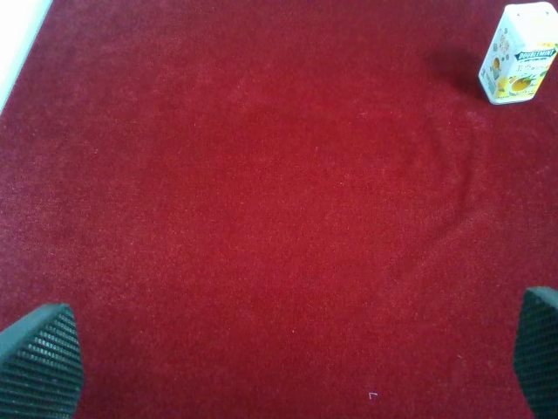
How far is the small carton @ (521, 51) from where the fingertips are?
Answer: 40.5 cm
